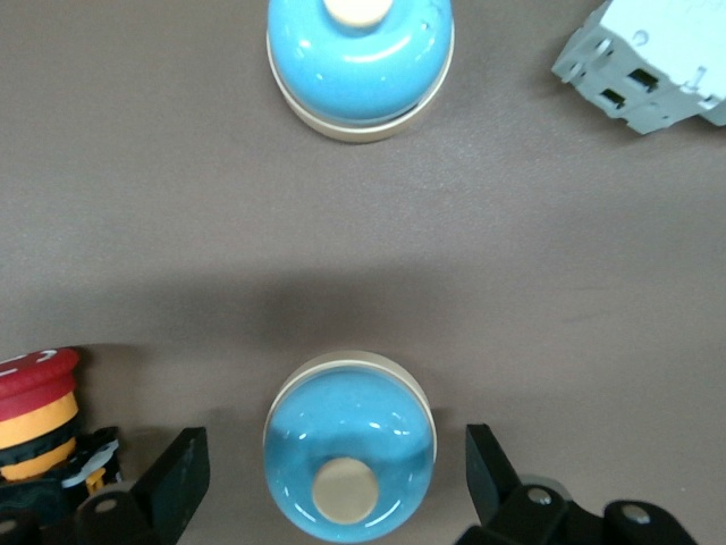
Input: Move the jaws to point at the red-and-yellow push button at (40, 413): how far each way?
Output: left by 9.7 cm / up by 1.6 cm
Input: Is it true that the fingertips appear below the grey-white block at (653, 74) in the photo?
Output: yes
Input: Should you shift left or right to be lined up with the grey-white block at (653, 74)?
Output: right
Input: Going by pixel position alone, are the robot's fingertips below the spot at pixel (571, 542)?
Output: no
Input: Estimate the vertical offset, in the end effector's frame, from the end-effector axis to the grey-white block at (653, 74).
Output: up by 12.2 cm
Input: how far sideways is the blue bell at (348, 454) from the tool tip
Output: right by 0.5 cm
